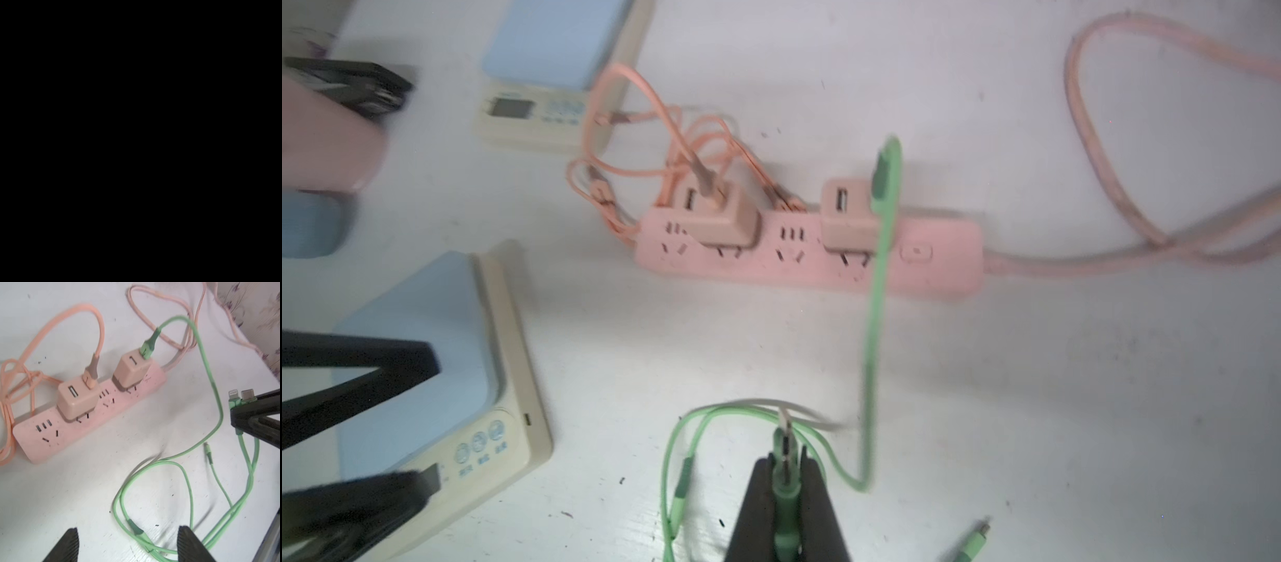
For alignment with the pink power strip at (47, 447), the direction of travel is left.
